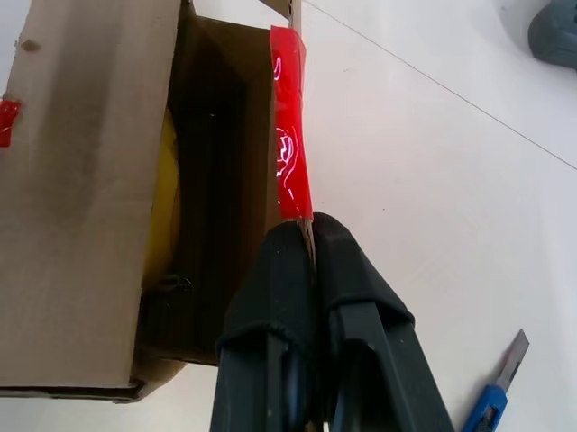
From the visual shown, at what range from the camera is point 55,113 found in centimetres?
11.0

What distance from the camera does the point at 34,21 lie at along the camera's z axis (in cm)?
12.0

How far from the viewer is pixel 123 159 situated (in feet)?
0.350

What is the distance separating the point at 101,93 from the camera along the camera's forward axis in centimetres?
11.4

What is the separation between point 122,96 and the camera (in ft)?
0.373

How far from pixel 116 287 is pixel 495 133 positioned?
317mm

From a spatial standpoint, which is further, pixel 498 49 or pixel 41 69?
pixel 498 49

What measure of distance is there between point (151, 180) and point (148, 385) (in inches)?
2.58

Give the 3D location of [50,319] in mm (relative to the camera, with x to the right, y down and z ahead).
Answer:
(-58, 26, 88)

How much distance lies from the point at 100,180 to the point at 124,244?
22 mm

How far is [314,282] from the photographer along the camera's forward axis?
6.7 centimetres

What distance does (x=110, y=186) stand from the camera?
4.06 inches

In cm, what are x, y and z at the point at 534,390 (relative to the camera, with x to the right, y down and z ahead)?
(15.8, 11.1, 22.2)

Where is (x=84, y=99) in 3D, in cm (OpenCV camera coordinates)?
(-6.3, -3.7, 11.3)

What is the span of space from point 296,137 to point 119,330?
0.216 ft

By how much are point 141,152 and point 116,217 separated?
0.071 feet

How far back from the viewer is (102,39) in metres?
0.119

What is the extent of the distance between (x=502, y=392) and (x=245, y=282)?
22.1 centimetres

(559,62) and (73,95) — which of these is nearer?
(73,95)

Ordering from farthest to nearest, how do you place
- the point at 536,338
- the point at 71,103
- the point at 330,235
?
1. the point at 536,338
2. the point at 71,103
3. the point at 330,235

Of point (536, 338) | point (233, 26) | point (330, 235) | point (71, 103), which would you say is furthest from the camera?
point (536, 338)

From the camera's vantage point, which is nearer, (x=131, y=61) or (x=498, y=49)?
(x=131, y=61)

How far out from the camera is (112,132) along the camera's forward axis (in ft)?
0.359
